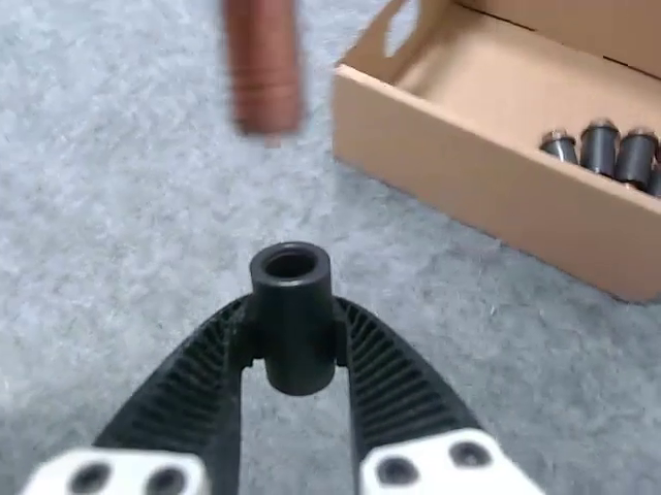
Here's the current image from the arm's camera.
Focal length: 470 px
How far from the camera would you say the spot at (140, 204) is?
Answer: 10.6in
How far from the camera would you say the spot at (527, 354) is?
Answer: 8.6in
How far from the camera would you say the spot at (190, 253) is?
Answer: 10.0in
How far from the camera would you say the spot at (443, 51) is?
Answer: 13.0in
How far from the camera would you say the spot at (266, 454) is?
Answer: 7.9in
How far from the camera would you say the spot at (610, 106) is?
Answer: 11.9in
